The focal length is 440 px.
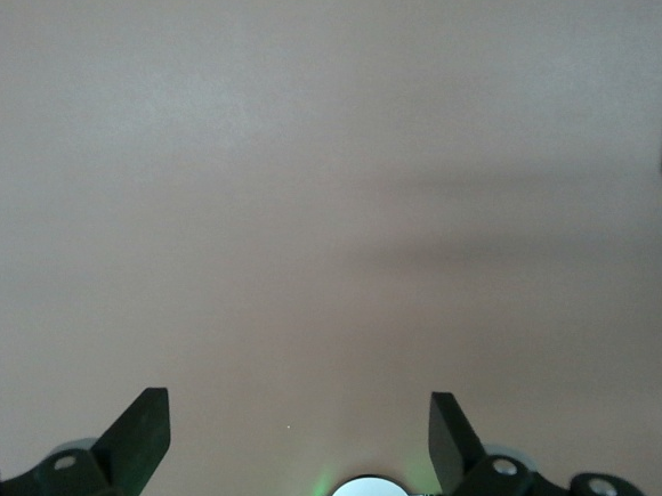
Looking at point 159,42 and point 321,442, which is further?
point 321,442

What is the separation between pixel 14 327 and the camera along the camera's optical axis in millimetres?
680

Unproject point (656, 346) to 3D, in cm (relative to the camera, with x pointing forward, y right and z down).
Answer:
(65.7, 48.6, 14.7)

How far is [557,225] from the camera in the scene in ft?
2.035

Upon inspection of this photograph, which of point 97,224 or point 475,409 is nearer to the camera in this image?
point 97,224

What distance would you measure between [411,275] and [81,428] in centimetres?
59.3

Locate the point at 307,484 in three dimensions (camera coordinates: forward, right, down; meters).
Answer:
(0.734, -0.039, 0.396)

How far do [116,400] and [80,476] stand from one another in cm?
69.6

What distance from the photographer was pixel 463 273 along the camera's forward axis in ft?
2.100

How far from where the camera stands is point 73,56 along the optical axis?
0.583 m

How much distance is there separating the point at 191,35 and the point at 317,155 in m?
0.226

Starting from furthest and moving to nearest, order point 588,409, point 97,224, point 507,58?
point 588,409 → point 97,224 → point 507,58

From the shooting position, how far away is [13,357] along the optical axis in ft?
2.271

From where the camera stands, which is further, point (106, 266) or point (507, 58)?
point (106, 266)

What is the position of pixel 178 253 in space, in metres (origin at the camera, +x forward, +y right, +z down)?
(0.644, -0.223, 0.008)

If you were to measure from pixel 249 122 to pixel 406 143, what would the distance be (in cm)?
21.5

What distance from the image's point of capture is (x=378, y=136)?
598 mm

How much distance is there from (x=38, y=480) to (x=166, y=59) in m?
0.589

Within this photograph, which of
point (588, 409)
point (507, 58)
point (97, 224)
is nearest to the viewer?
point (507, 58)

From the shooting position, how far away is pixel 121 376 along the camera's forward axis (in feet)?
2.283

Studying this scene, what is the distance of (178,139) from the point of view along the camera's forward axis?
60.6cm

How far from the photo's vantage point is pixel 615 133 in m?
0.590

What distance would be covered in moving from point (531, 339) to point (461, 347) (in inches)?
4.08
